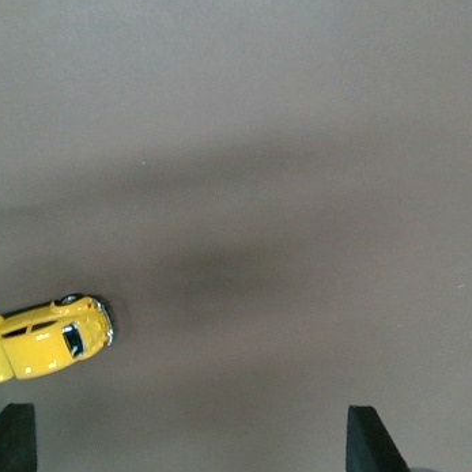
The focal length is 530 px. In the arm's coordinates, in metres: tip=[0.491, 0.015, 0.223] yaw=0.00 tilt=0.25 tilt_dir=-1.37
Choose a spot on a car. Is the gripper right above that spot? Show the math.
Car: pixel (40, 342)
Where the gripper would land: (195, 201)
Offset right in the image: about -0.114 m
Offset up in the image: about -0.092 m
Image right, in the arm's axes = (cos(yaw), sin(yaw)) = (cos(0.00), sin(0.00)) = (1.000, 0.000)
Image up, in the arm's axes = (-sin(yaw), cos(yaw)) = (0.000, 1.000)
Move = offset right * image right + offset up * image up = -0.114 * (1.000, 0.000) + (-0.092) * (0.000, 1.000) = (-0.114, -0.092) m
New position = tip + move = (0.491, 0.015) + (-0.114, -0.092) = (0.377, -0.077) m
Distance to move = sqrt((-0.114)^2 + (-0.092)^2) = 0.146 m
Lined up (within 0.02 m)? 0.146 >= 0.02, so no
